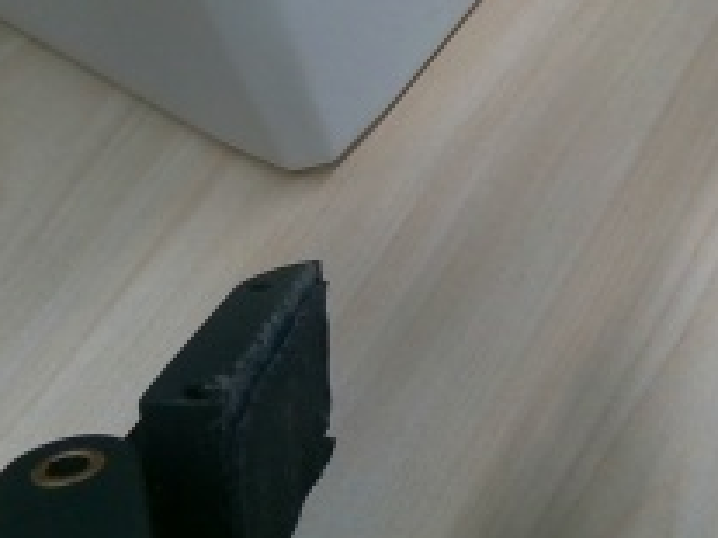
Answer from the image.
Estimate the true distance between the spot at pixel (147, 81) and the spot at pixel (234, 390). 12 cm
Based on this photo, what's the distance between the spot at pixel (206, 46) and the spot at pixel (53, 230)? 7 cm
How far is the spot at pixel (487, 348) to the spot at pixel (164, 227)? 8 cm
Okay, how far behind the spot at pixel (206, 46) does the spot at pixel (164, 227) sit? 4 cm
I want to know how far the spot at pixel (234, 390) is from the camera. 7 cm
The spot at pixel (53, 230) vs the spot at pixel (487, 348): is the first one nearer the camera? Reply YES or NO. NO
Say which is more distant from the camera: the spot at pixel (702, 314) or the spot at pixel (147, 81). the spot at pixel (147, 81)
